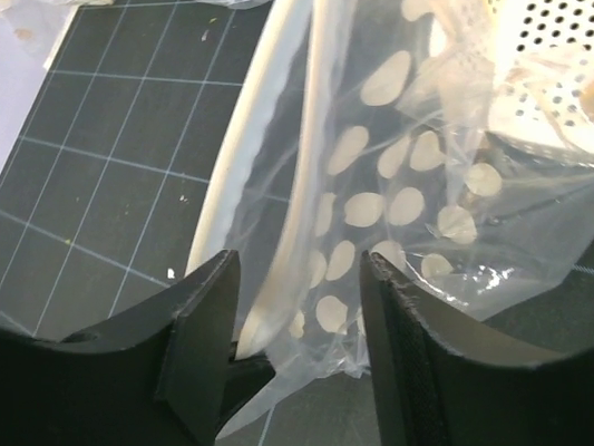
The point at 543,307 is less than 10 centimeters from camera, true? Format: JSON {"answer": false}
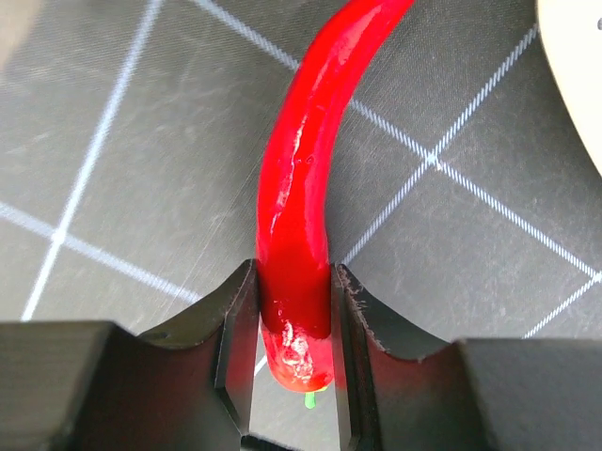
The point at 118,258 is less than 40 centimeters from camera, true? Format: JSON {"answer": true}
